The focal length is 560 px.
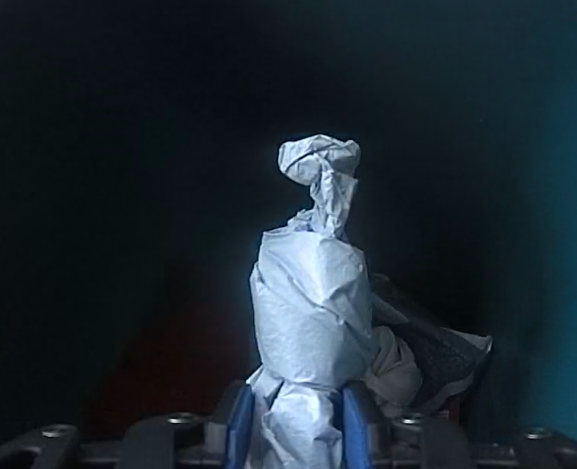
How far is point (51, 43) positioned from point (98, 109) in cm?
4.5

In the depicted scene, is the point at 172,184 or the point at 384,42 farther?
the point at 172,184

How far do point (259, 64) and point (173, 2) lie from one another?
0.048m

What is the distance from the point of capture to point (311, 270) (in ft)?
0.475

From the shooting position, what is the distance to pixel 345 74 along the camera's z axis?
0.228m

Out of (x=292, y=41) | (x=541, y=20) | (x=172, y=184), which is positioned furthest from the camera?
(x=172, y=184)

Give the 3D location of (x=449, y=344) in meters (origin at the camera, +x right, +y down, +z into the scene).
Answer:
(0.083, 0.056, 0.283)

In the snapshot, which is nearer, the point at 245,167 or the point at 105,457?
the point at 105,457

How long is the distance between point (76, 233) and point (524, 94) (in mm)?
207

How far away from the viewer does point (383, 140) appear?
0.255 meters

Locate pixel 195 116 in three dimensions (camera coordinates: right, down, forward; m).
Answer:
(-0.047, -0.060, 0.281)

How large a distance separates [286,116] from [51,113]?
11.1 centimetres

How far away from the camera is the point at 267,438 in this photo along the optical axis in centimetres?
12.7

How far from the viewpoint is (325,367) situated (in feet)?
0.442

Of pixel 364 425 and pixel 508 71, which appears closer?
pixel 364 425

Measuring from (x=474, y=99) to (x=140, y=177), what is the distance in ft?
0.558

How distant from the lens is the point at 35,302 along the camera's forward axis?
0.817 feet

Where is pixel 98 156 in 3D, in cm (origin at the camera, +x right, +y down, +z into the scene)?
(-8.8, -3.7, 25.4)

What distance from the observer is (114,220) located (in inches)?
11.29

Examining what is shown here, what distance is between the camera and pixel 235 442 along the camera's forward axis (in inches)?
3.99

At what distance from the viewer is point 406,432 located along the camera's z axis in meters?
0.099

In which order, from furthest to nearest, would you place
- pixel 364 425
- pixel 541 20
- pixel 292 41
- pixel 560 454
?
pixel 292 41, pixel 541 20, pixel 364 425, pixel 560 454

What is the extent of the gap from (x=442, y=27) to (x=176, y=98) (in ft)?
0.445
